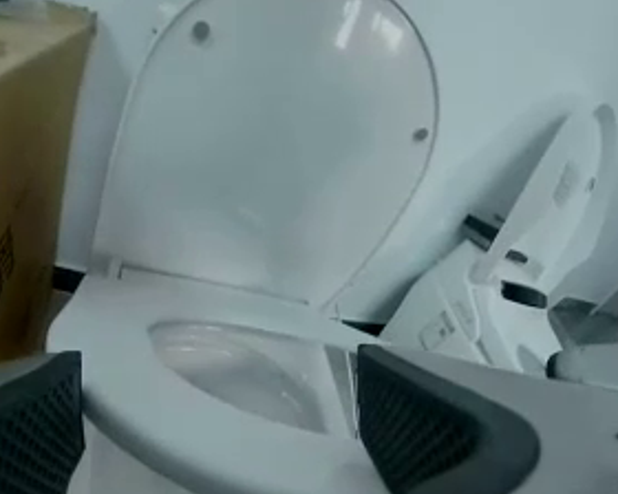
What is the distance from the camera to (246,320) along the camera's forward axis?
43.9cm

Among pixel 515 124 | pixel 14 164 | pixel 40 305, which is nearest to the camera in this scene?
pixel 14 164

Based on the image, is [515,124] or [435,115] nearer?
[435,115]

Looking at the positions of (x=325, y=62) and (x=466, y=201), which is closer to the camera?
(x=325, y=62)

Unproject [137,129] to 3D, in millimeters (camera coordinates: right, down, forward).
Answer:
(-157, -109, 269)

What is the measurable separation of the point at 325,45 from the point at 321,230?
22.2 cm

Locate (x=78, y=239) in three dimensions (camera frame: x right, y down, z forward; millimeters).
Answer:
(-491, -2, 610)

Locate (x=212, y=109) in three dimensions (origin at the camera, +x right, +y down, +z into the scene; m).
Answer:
(-0.087, -0.130, 0.286)

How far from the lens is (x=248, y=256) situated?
16.60 inches

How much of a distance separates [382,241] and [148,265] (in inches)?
12.27

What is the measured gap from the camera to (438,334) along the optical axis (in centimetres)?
84.8

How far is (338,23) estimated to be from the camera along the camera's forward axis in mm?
276

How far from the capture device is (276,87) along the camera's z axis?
29.4 centimetres

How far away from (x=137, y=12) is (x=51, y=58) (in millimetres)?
200

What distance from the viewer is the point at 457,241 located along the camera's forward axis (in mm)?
990

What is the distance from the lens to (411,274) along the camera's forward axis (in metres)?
1.035

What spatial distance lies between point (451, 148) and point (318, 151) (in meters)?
0.507

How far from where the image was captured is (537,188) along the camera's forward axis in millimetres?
732

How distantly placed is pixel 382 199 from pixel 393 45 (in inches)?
7.34

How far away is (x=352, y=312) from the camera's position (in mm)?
1090

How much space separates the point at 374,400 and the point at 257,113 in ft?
0.933

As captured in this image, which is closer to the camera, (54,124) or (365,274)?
(54,124)

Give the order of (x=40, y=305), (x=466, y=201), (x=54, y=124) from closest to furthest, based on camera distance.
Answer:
1. (x=54, y=124)
2. (x=40, y=305)
3. (x=466, y=201)
